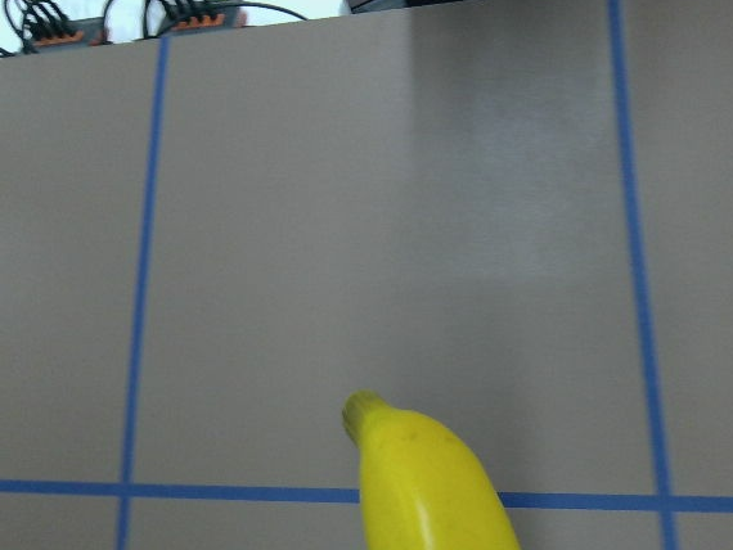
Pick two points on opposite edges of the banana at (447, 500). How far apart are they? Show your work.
True size: about 3.7 cm
Edges: (362, 519), (494, 491)
Size in pixels = sqrt((494 - 362)^2 + (519 - 491)^2) = 135 px
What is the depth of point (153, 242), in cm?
51.5
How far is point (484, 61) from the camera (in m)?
0.486
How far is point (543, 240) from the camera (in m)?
0.446
